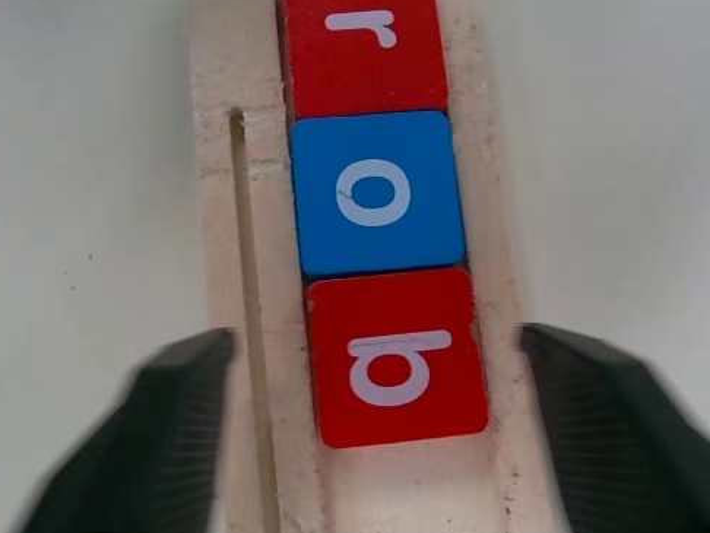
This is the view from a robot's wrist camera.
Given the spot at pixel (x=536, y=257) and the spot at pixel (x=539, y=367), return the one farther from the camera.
In terms of distance to the camera, between the spot at pixel (x=536, y=257) and the spot at pixel (x=539, y=367) the larger belongs to the spot at pixel (x=536, y=257).
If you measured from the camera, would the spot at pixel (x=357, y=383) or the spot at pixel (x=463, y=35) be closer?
Checking the spot at pixel (x=357, y=383) against the spot at pixel (x=463, y=35), the one with less depth is the spot at pixel (x=357, y=383).
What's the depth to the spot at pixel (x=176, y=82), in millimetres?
The spot at pixel (x=176, y=82) lies at roughly 127 millimeters from the camera.
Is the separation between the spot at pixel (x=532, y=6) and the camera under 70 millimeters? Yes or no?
no
